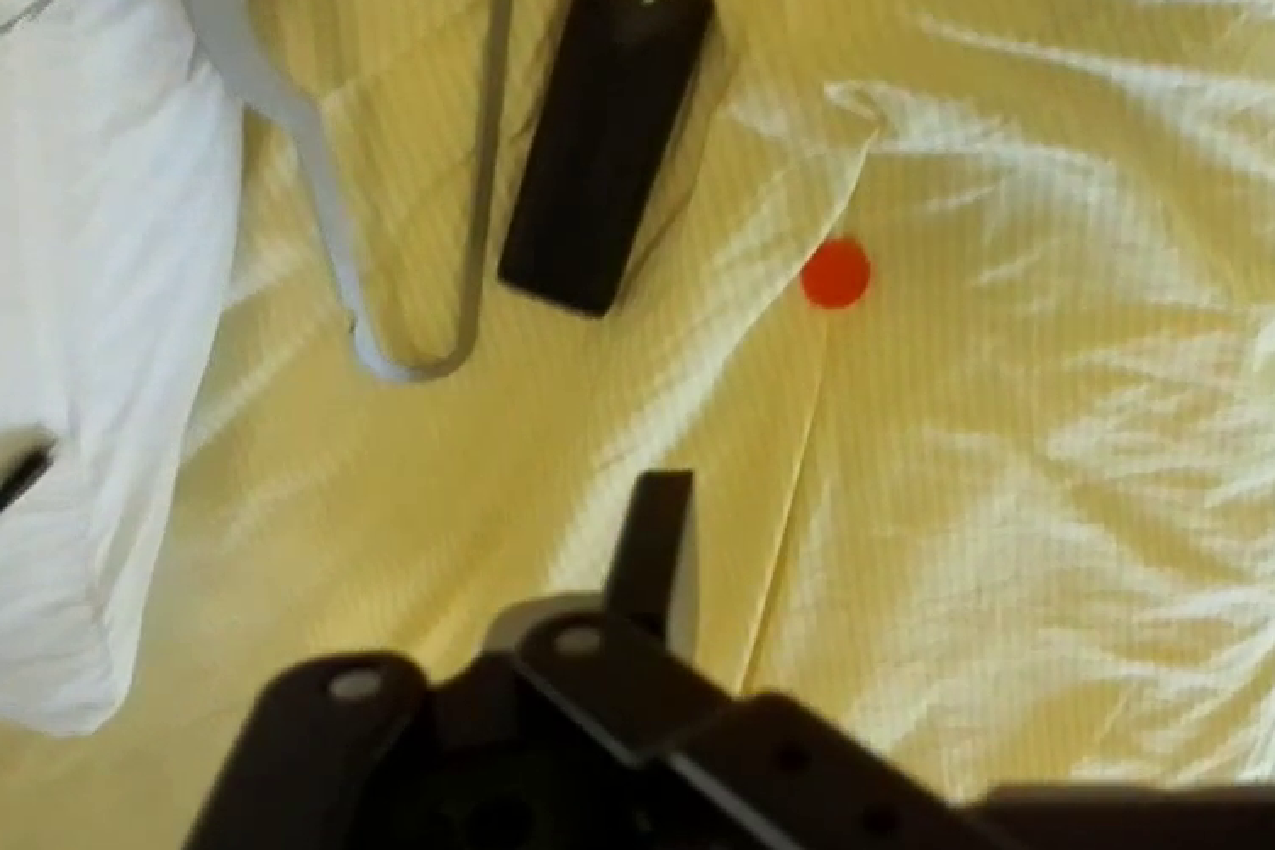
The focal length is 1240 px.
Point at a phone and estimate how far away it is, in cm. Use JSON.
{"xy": [609, 133], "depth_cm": 52.1}
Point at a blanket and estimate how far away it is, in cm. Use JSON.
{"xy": [1068, 423], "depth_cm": 61.3}
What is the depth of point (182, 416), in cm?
51.8
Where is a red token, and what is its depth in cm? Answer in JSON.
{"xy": [836, 274], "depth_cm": 57.1}
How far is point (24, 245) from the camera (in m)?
0.415
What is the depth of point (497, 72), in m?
0.523
